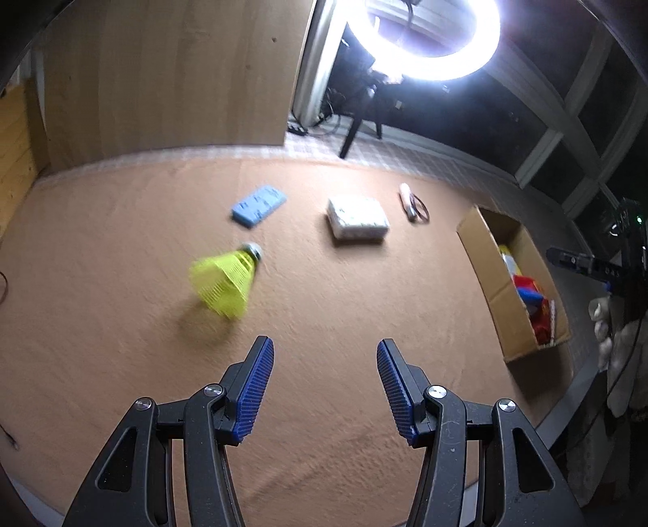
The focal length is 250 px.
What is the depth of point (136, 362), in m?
0.178
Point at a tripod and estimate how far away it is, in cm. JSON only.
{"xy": [360, 120], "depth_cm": 41.1}
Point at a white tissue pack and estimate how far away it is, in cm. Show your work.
Pixel: (357, 214)
Edges: (327, 218), (387, 218)
Apparent span = 387 − 327 = 60 px
Physical span ≈ 8.0 cm
Depth = focal length × physical span ÷ apparent span = 250 × 8.0 ÷ 60 = 33.3 cm
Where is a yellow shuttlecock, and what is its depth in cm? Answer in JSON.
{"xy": [227, 279], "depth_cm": 19.3}
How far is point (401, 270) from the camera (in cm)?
31.8
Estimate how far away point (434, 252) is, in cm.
35.7
